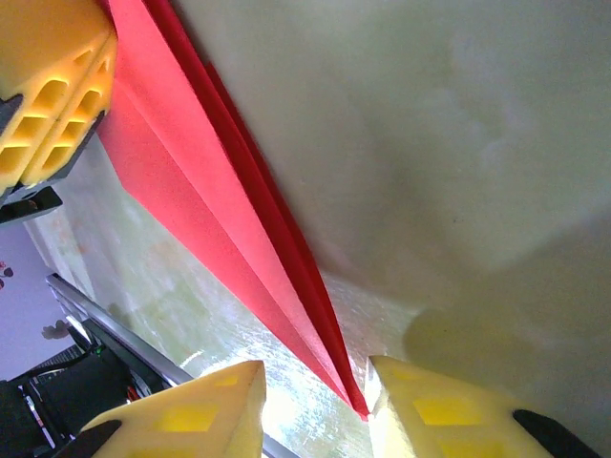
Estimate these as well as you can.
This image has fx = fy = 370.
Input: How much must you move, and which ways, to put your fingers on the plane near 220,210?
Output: left by 1.1 in, then up by 1.2 in, then forward by 1.3 in
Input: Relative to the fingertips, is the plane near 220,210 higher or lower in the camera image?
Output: higher
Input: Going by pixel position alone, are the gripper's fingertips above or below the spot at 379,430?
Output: above
